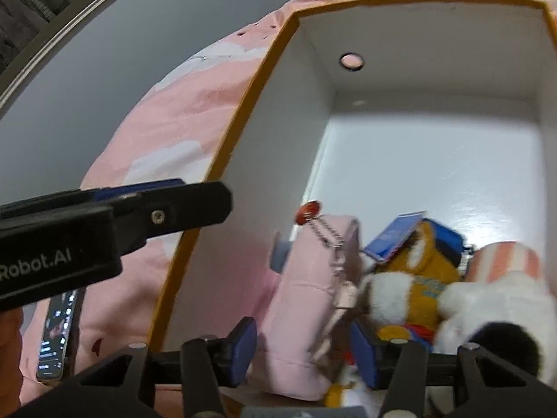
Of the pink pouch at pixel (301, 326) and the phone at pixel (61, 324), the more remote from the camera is the phone.
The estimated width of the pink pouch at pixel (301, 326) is 36 millimeters.
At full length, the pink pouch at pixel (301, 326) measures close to 98 millimeters.
